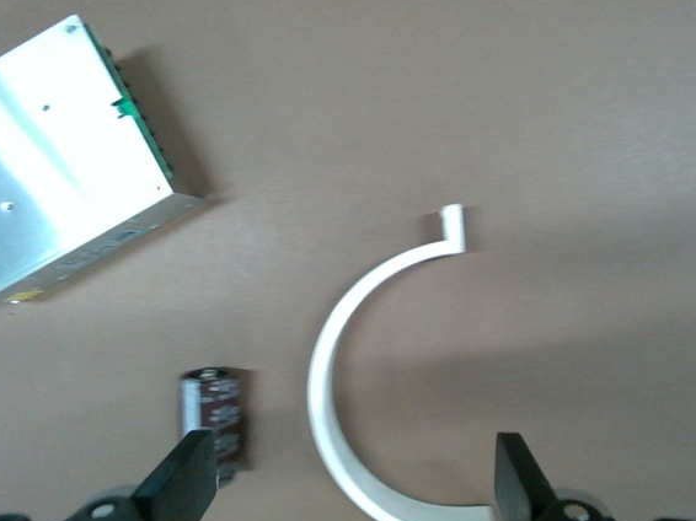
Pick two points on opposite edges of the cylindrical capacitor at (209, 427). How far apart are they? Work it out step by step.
True span ≈ 3.1 cm
Endpoints: (182, 428), (241, 426)
Apparent span = √((241 − 182)² + (428 − 426)²) = 59 px
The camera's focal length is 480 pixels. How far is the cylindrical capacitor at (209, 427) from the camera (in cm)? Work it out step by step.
Distance from the camera = focal length × true span ÷ apparent span = 480 × 3.1 ÷ 59 = 25.2 cm
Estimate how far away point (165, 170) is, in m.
0.237
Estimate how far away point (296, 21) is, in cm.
26.2
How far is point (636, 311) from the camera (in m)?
0.264
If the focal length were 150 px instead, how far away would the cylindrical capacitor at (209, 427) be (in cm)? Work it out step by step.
Distance from the camera = focal length × true span ÷ apparent span = 150 × 3.1 ÷ 59 = 7.9 cm
